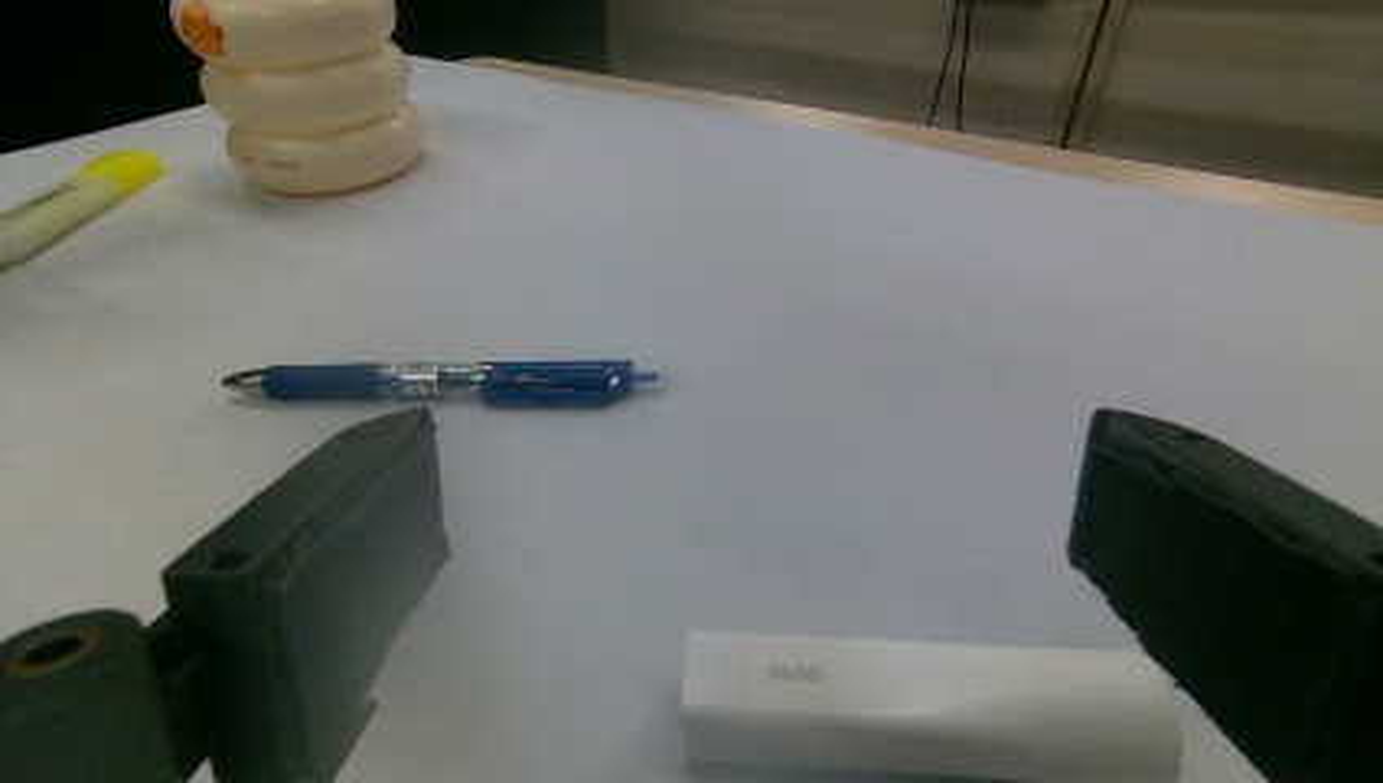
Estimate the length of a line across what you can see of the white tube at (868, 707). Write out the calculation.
Actual span ≈ 8.6 cm
Edges: (682, 699), (1174, 721)
Span in the image = √((1174 - 682)² + (721 - 699)²) = 492 px
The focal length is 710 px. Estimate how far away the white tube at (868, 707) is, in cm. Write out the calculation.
Depth = focal length · actual span / span in the image = 710 · 8.6 / 492 = 12.4 cm
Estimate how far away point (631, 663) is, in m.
0.159
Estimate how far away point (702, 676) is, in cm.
13.4
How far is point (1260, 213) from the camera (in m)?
0.329
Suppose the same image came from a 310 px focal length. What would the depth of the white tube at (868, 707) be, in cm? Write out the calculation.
Depth = focal length · actual span / span in the image = 310 · 8.6 / 492 = 5.4 cm
